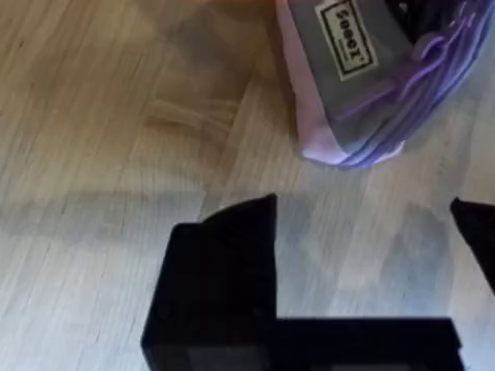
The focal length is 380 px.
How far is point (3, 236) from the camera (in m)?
0.187
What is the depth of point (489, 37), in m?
0.276
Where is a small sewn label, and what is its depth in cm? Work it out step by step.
Location: (345, 32)
Edges: (328, 43), (365, 30)
Apparent span = sqrt((365 - 328)^2 + (43 - 30)^2) = 39 px
Actual span: about 1.9 cm
Depth = focal length * actual span / apparent span = 380 * 1.9 / 39 = 18.5 cm
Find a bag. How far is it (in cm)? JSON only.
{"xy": [382, 53], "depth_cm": 17.8}
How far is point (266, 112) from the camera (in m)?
0.228
